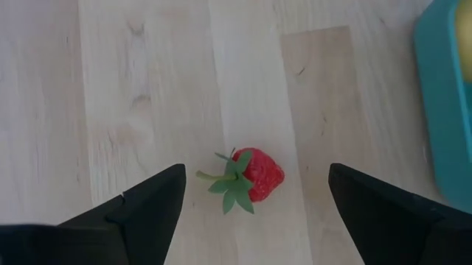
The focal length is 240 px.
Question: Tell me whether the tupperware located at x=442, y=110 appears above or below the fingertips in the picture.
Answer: In the picture, the tupperware located at x=442, y=110 is above the fingertips.

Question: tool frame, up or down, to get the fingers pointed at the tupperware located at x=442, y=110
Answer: To aim directly at the tupperware located at x=442, y=110, the end effector must shift, in its own frame, up.

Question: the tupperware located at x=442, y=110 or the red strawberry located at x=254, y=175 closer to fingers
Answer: Measured against the tupperware located at x=442, y=110 and the red strawberry located at x=254, y=175, the gripper tips sit closer to the red strawberry.

